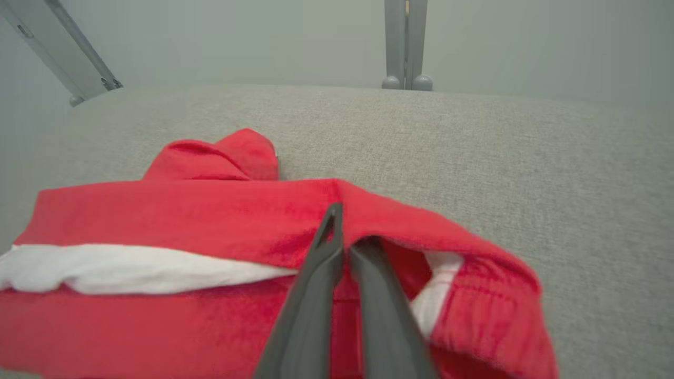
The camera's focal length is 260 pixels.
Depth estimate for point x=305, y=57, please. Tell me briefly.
The depth of point x=305, y=57 is 0.597 m.
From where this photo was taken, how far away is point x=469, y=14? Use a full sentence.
From the viewpoint of this photo, point x=469, y=14 is 0.435 m away.
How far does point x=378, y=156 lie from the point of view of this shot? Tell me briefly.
By my estimate, point x=378, y=156 is 0.192 m from the camera.
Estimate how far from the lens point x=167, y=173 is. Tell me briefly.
The camera is separated from point x=167, y=173 by 0.134 m.
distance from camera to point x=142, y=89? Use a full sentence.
In this image, the depth of point x=142, y=89 is roughly 0.398 m.
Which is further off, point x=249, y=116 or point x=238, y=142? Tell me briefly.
For point x=249, y=116 versus point x=238, y=142, the deeper object is point x=249, y=116.
